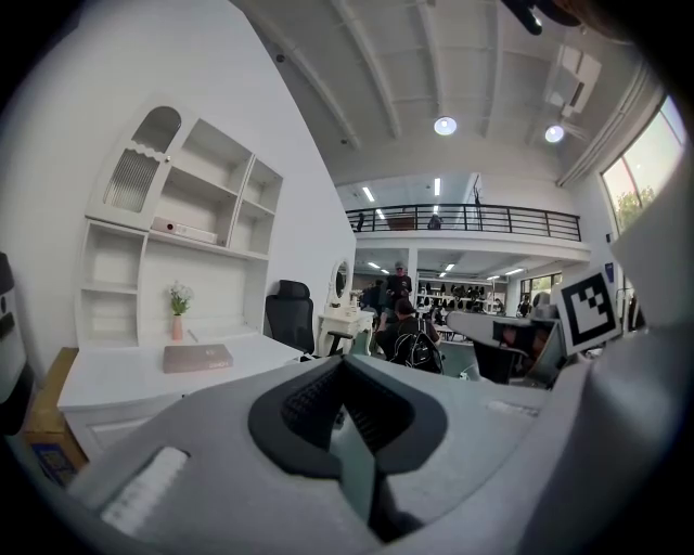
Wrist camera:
Query: Need the closer of point (x=362, y=157) and point (x=309, y=146) to the camera.
Result: point (x=309, y=146)
Query: Is point (x=421, y=235) nearer than 9 feet to the camera or not?
Result: no
Query: Work out which of point (x=473, y=242) and point (x=371, y=279) is closer to the camera.
Result: point (x=473, y=242)
Query: Is point (x=255, y=298) nearer than 2 feet to the camera or not?
Result: no
